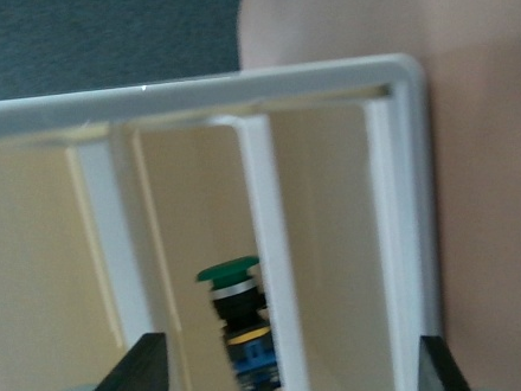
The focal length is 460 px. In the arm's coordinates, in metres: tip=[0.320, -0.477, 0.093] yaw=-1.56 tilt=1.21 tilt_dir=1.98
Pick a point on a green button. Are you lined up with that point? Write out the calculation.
Green button: pixel (235, 321)
Going straight down, the gripper lands at: (513, 290)
Gap right in the picture ≈ -0.097 m
Gap up in the picture ≈ -0.059 m
Picture right, in the arm's axes = (cos(yaw), sin(yaw)) = (cos(-1.56), sin(-1.56)) = (0.011, -1.000)
Picture up, in the arm's axes = (-sin(yaw), cos(yaw)) = (1.000, 0.011)
Move = gap right × picture right + gap up × picture up = -0.097 × (0.011, -1.000) + (-0.059) × (1.000, 0.011) = (-0.060, 0.096) m
Target = tip + move = (0.320, -0.477) + (-0.060, 0.096) = (0.260, -0.381) m
Length of the move = √((-0.060)² + 0.096²) = 0.113 m
Lined up (within 0.02 m)? 0.113 ≥ 0.02, so no
